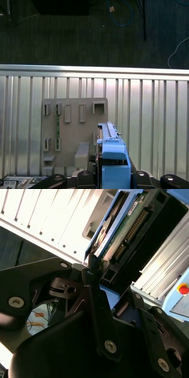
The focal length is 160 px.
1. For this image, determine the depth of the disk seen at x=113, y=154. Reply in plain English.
That's 11 cm.
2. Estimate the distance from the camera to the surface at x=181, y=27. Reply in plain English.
It's about 135 cm away.
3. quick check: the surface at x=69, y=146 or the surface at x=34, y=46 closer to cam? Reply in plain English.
The surface at x=69, y=146 is closest.
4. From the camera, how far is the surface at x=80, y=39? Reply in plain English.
Somewhere near 135 cm.
